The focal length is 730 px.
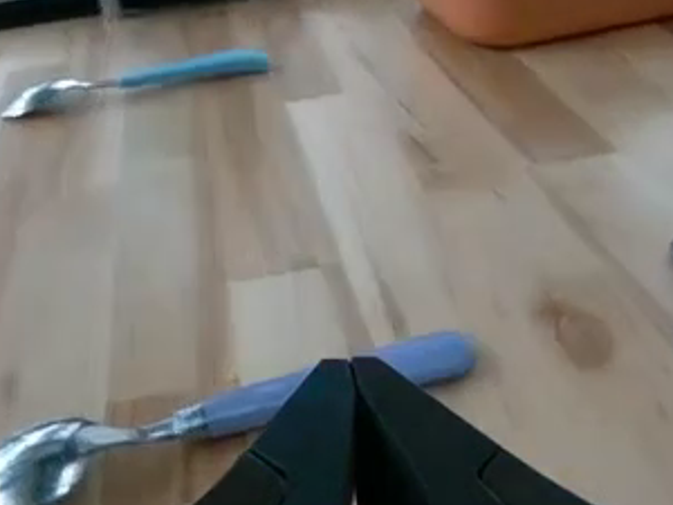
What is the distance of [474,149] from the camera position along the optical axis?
1.103 ft

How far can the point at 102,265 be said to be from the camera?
11.25 inches

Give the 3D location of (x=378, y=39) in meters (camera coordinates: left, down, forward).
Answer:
(-0.025, -0.130, 0.449)

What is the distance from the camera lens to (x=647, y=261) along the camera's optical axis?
0.27 m

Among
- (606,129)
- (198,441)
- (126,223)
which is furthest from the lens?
(606,129)

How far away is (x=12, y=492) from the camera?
0.642 feet

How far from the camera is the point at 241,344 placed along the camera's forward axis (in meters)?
0.24

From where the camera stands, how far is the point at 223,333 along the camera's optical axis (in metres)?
0.25

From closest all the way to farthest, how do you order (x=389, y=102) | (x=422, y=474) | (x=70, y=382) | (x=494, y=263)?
1. (x=422, y=474)
2. (x=70, y=382)
3. (x=494, y=263)
4. (x=389, y=102)

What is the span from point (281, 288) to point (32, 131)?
0.676 ft

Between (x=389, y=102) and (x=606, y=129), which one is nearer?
(x=606, y=129)

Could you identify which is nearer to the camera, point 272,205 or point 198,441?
point 198,441

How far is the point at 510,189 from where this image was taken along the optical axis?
0.31m

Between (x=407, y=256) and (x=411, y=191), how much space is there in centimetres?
4.5

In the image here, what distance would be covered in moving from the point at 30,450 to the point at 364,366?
143 mm

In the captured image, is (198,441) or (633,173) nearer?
(198,441)

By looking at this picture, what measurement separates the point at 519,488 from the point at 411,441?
1.4cm

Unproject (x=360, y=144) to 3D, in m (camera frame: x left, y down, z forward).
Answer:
(-0.011, -0.051, 0.346)

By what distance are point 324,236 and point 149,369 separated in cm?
9.0

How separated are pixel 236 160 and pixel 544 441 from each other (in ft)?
0.65

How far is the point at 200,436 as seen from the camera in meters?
0.21

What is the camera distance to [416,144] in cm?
34.2

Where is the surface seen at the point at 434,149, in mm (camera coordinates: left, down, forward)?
(-44, -47, 339)
